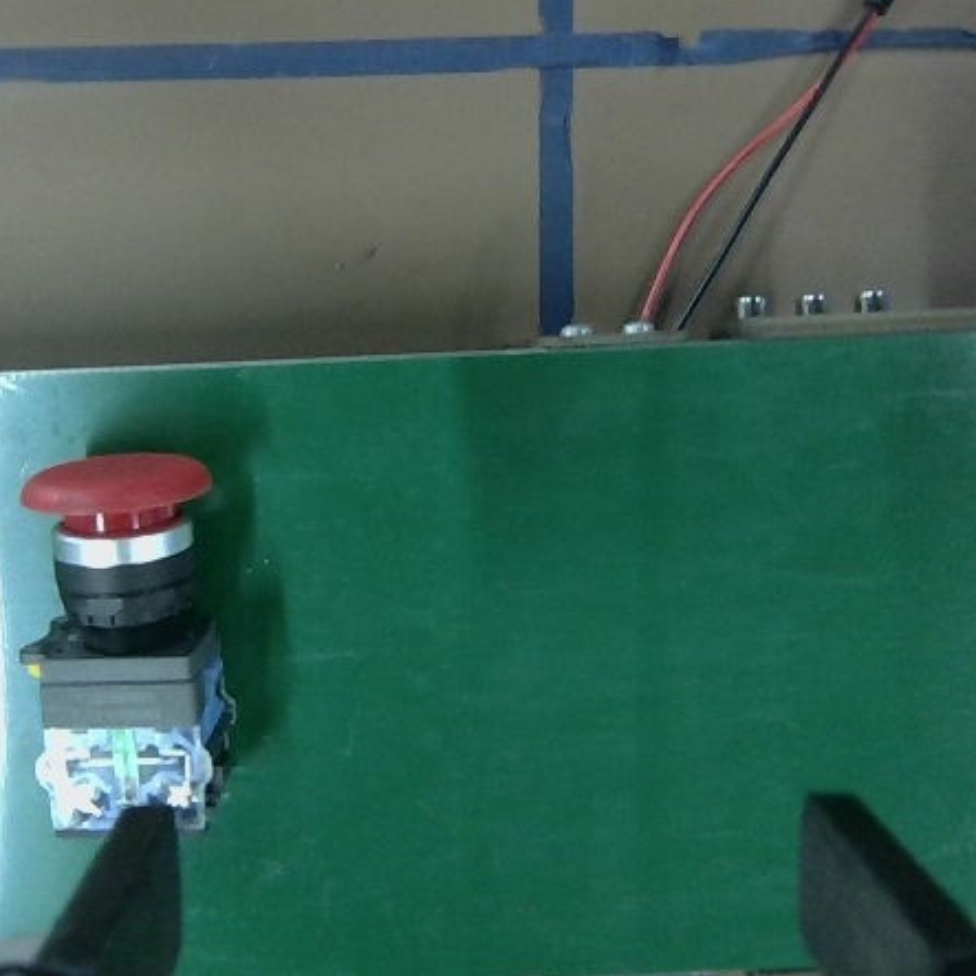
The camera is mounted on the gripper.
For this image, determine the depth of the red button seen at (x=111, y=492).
22.1 centimeters.
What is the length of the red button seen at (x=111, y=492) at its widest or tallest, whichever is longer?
3.8 centimeters.
